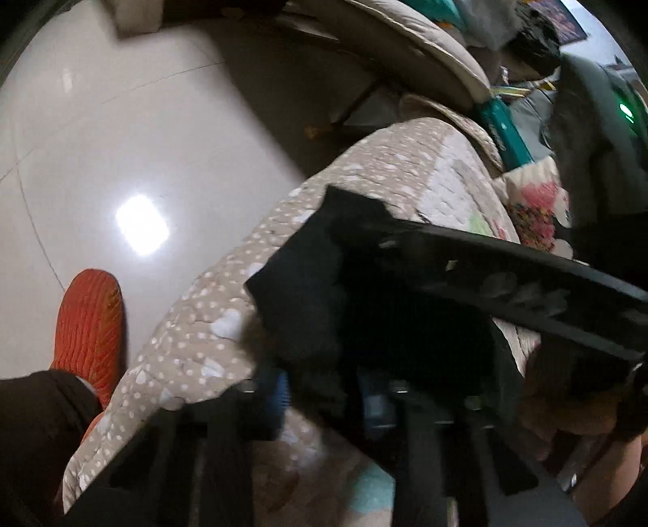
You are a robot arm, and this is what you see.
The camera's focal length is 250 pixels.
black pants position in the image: (308, 292)
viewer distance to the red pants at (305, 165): Not in this picture.
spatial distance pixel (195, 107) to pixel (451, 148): 54.4 cm.
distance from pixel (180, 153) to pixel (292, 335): 49.0 cm.
